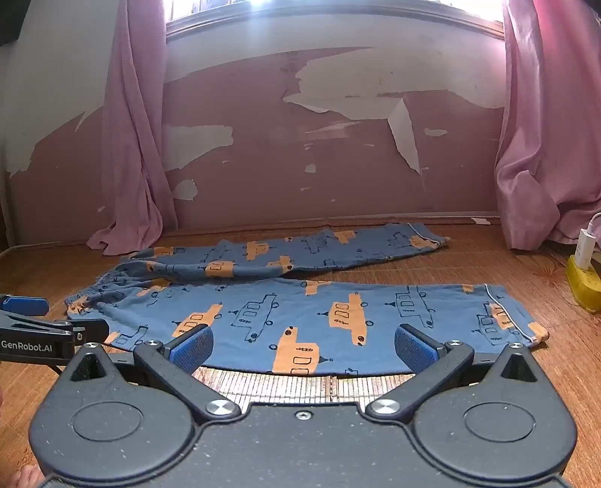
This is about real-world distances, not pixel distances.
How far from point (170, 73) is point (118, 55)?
0.175m

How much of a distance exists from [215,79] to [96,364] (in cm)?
75.4

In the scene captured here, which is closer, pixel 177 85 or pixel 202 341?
pixel 202 341

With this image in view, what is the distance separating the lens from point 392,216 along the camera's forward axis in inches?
26.91

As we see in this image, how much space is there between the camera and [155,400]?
5.3cm

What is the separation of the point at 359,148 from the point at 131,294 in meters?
0.585

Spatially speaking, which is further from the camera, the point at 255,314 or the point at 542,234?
the point at 542,234

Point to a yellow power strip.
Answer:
(582, 285)

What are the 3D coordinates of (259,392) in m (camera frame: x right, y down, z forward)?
(-0.038, 0.114, 0.222)

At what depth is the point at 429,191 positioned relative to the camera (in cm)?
66.5

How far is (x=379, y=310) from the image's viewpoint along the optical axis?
1.063ft

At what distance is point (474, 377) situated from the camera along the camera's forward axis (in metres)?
0.077

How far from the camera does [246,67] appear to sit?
589 mm

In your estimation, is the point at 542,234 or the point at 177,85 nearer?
the point at 542,234

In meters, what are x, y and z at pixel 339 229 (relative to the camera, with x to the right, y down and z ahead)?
(0.077, -0.064, 0.608)

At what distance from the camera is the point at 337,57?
1.854 feet

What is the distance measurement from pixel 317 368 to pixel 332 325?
0.226 feet

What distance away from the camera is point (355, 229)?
0.603m
